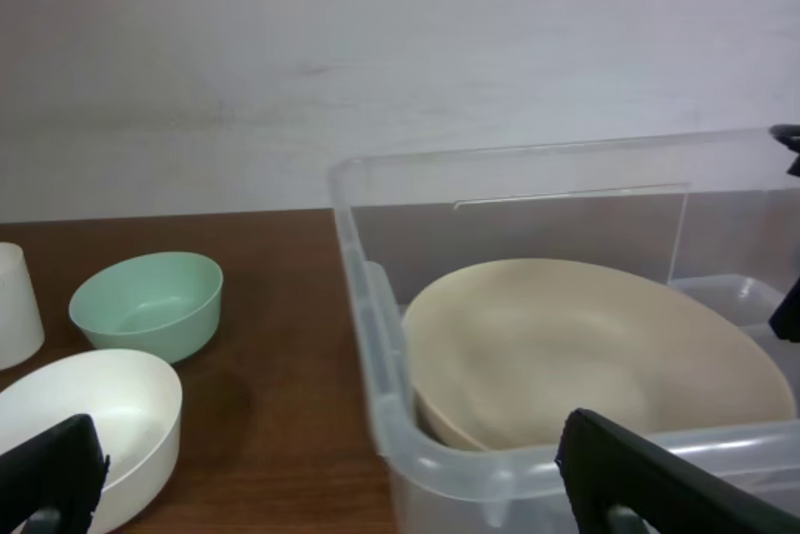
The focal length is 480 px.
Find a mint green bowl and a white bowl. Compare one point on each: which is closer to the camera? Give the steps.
Mint green bowl: pixel (145, 306), depth ≈ 43.1 cm
White bowl: pixel (116, 384), depth ≈ 31.5 cm
Depths: 31.5 < 43.1
Closer: white bowl
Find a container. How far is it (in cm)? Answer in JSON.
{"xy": [676, 208], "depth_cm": 38.8}
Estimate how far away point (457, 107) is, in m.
0.570
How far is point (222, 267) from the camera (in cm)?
50.6
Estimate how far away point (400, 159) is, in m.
0.353
